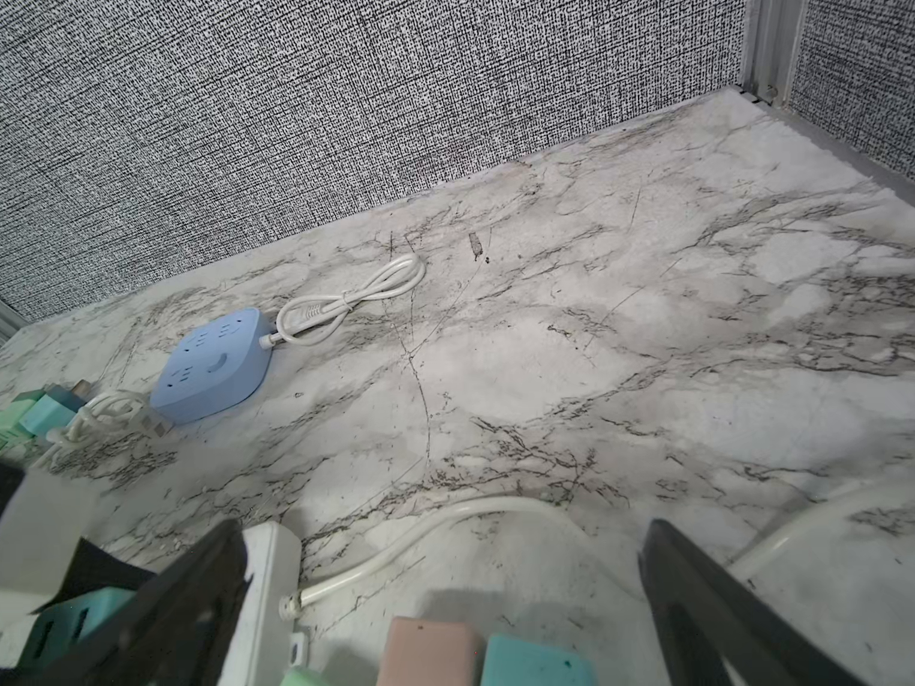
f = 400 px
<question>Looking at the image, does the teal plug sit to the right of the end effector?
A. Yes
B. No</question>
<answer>A</answer>
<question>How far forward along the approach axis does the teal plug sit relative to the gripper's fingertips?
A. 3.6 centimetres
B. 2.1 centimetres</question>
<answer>B</answer>
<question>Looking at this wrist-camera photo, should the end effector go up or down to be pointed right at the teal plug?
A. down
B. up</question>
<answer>A</answer>
